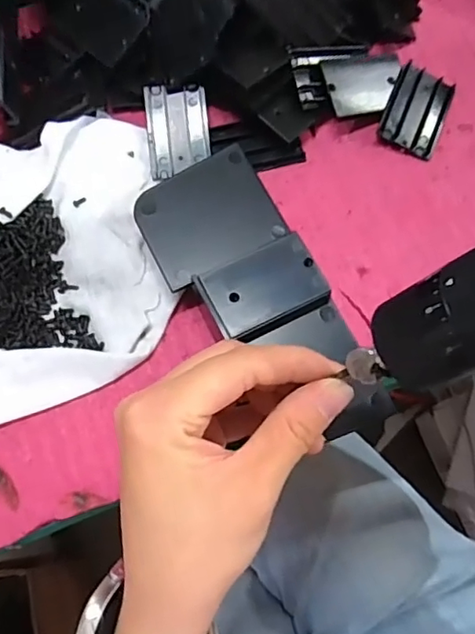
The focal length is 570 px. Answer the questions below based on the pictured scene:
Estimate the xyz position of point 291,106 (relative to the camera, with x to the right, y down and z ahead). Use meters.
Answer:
(0.031, -0.123, 0.340)

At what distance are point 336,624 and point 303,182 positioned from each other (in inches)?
13.39

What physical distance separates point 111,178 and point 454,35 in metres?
0.24

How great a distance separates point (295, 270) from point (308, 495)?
23.2 centimetres

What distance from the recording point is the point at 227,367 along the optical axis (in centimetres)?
21.6

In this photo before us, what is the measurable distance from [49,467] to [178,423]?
0.12 metres

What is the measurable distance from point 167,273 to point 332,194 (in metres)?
0.11

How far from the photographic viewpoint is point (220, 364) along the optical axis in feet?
0.71

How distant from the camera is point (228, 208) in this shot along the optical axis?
0.31m

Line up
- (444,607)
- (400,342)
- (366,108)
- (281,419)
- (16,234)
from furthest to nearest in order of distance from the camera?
1. (444,607)
2. (366,108)
3. (16,234)
4. (281,419)
5. (400,342)

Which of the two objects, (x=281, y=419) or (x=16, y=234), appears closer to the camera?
(x=281, y=419)

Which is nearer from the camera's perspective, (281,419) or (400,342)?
(400,342)

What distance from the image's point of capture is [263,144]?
0.35 meters

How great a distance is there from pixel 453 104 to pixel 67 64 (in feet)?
0.77

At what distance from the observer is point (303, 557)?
1.465 ft

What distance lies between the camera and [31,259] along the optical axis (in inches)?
12.44

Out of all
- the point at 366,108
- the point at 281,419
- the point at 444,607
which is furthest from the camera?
the point at 444,607

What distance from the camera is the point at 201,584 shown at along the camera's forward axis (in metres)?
0.20

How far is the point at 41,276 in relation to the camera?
1.038 feet

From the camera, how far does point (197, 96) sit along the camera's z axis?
1.126 feet

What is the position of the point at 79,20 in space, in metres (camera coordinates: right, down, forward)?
(-0.098, -0.183, 0.353)

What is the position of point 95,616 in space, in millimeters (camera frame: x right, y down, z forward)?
(-57, 120, 224)

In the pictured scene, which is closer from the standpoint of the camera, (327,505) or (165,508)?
(165,508)
